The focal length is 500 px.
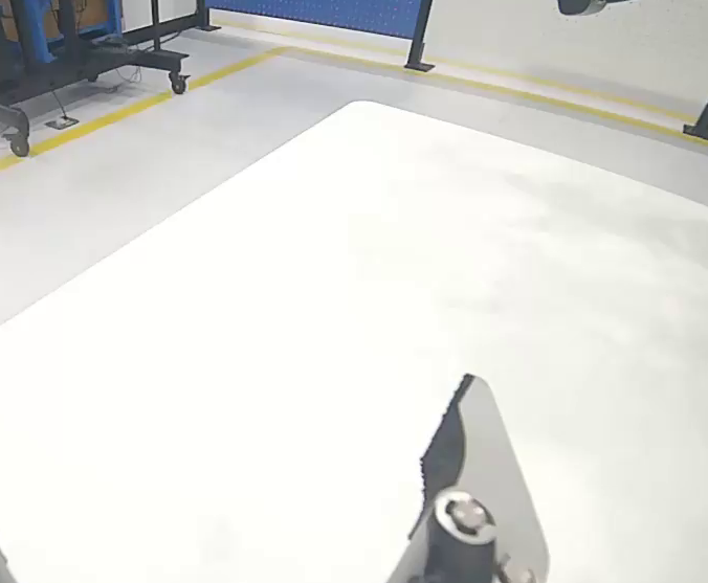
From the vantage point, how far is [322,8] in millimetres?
3320

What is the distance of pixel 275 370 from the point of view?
1.164 feet

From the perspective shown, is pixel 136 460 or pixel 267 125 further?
pixel 267 125

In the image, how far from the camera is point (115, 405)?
0.29 metres

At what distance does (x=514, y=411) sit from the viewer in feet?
1.24

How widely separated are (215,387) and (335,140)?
0.45 m

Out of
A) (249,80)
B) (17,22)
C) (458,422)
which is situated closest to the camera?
(458,422)

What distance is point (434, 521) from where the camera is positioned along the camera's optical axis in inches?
3.42

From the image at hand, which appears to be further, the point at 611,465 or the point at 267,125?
the point at 267,125

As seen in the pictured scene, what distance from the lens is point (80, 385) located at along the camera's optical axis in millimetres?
297

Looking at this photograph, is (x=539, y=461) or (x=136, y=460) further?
(x=539, y=461)

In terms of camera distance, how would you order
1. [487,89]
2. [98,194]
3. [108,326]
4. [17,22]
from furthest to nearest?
[487,89], [17,22], [98,194], [108,326]

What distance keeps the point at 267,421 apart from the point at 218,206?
0.27 m

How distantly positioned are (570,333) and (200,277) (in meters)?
0.30

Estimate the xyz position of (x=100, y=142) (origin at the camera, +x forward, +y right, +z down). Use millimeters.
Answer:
(1991, -1040, -646)

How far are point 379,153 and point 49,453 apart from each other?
0.54 m

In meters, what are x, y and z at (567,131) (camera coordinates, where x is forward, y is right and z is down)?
(2.761, 0.959, -0.732)

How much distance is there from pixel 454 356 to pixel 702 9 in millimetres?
3000

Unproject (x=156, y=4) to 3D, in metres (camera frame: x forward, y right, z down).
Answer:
(3.005, -1.160, -1.754)

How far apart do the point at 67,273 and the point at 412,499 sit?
4.272 ft

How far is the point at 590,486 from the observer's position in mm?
342

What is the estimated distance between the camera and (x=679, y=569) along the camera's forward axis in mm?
309

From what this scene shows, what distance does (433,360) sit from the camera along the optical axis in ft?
1.32
